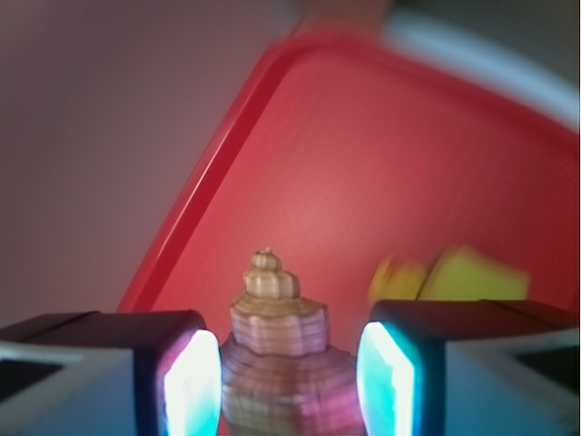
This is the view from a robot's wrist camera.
Prompt: does the camera sit more than 16 inches from the spot at pixel column 195, row 42
Response: No.

Prompt: Of the spot at pixel column 184, row 123 and the spot at pixel column 477, row 273, which is a longer way from the camera?
Response: spot at pixel column 184, row 123

Prompt: If I'm looking through this camera, how far away is the spot at pixel column 457, row 97, in inches? Leave out the unit.
Response: 8.8

Prompt: Quick check: how far is the spot at pixel column 227, row 165 from the spot at pixel column 457, row 97, in inches? Leave out the unit.
Response: 7.5

Prompt: Range to the spot at pixel column 227, row 165, in inches? Leave out the unit.
Response: 9.9

Prompt: Roughly how far is the spot at pixel column 195, row 42 from the spot at pixel column 184, row 123 in the actual scene, in inches? Leave out the unit.
Response: 3.1

Prompt: Compute the depth of the spot at pixel column 565, row 223 in camera coordinates. (in inches) Leave out the unit.
Response: 7.9

